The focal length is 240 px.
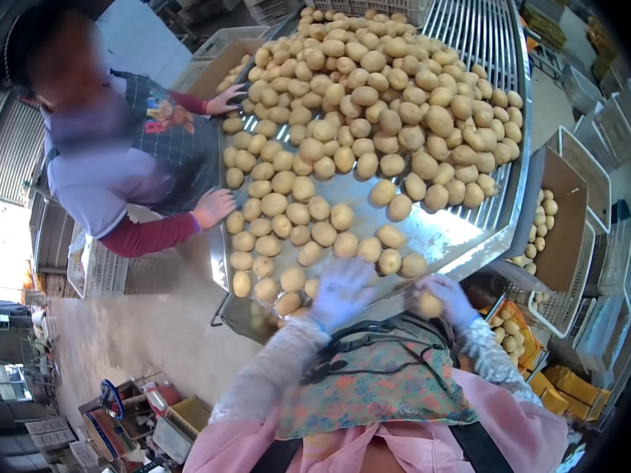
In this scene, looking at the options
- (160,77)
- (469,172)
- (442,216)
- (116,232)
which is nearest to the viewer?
(116,232)

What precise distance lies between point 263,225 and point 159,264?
1.177 m

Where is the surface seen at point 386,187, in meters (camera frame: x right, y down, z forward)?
(0.169, -0.113, 0.549)

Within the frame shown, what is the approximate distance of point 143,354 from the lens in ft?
5.105

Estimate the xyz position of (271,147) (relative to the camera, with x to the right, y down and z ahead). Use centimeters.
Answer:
(-12.4, -25.6, 66.0)

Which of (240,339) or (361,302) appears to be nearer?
(361,302)

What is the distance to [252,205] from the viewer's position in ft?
2.093

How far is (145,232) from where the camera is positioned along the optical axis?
0.481 metres

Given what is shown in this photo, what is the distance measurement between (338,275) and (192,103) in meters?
0.708

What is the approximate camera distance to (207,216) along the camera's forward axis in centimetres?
62.8

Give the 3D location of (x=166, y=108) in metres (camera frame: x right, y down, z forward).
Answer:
(-0.349, -0.306, 0.440)

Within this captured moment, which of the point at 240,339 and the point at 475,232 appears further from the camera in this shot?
the point at 240,339

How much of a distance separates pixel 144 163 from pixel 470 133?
2.416 ft

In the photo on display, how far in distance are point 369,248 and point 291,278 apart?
7.99 inches

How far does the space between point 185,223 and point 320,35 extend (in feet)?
2.350

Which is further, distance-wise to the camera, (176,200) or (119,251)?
(176,200)

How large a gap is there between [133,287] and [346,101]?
5.103ft

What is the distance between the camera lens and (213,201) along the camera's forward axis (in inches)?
24.58

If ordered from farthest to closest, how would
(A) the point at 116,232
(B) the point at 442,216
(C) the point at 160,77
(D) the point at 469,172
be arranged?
(C) the point at 160,77 > (B) the point at 442,216 > (D) the point at 469,172 > (A) the point at 116,232

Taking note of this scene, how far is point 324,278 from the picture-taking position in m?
0.529

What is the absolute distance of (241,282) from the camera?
63.0 cm

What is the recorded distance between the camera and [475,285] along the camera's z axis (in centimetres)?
111.8

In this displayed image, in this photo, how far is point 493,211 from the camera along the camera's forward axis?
20.62 inches
